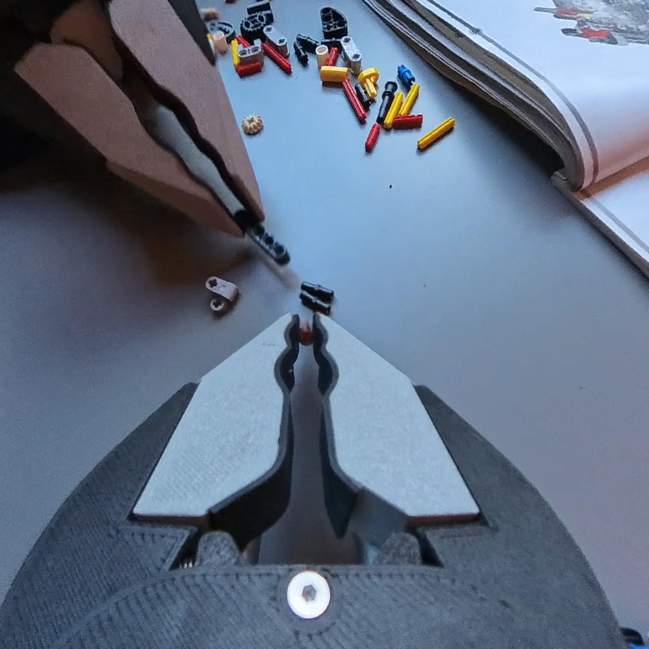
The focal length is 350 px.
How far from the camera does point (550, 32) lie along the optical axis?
0.630 feet

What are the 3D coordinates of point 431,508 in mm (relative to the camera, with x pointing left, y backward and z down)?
(-20, -64, 34)

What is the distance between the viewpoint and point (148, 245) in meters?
0.201

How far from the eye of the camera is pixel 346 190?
0.648 ft

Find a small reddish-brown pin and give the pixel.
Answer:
(305, 335)

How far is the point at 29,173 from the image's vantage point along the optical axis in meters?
0.237

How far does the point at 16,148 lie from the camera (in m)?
0.239

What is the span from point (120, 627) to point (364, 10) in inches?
12.75

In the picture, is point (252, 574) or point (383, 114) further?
point (383, 114)

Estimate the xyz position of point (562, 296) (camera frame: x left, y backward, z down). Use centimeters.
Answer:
(-10.3, -16.1, -1.1)

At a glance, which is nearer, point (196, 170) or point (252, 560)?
point (252, 560)

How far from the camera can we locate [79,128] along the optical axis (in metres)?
0.145

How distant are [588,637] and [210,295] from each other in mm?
176

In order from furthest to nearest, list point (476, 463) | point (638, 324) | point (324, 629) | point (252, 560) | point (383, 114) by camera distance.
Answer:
point (383, 114)
point (638, 324)
point (252, 560)
point (476, 463)
point (324, 629)

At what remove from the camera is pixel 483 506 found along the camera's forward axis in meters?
0.065

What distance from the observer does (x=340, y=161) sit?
0.206 m

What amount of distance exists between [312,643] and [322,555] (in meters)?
0.103

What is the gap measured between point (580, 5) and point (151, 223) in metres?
0.254
